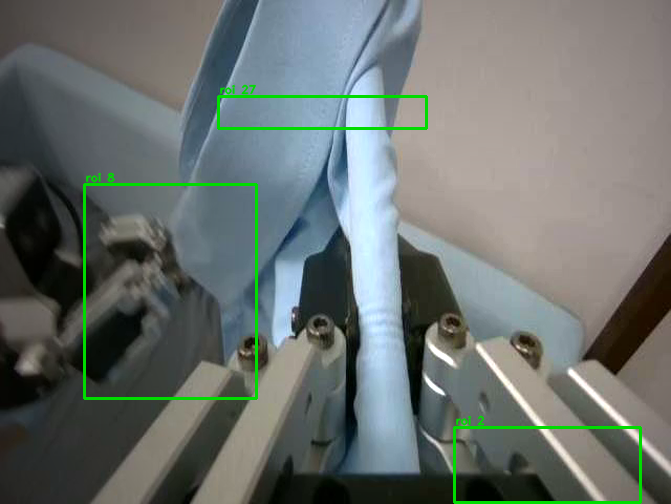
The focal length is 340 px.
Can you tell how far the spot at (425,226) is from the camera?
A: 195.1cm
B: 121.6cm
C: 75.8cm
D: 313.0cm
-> C
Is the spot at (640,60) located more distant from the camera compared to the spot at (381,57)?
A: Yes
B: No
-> A
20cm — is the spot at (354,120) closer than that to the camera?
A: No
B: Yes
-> B
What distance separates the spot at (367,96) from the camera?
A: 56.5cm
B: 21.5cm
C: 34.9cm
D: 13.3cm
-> D
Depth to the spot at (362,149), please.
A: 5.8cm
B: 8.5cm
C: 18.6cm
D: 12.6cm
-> D
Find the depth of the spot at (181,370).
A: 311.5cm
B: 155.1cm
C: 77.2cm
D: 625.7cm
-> C
